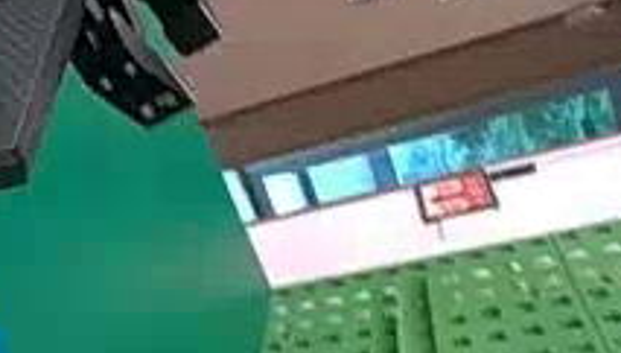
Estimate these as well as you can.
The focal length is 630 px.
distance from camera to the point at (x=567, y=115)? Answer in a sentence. The distance from the camera to the point at (x=567, y=115) is 3147 mm.
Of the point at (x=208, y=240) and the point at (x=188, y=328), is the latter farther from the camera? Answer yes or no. no
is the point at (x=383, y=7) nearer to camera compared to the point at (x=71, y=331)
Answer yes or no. no
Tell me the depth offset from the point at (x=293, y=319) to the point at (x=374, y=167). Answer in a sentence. Subtracting the depth of the point at (x=293, y=319) from that of the point at (x=374, y=167) gives 2333 mm.
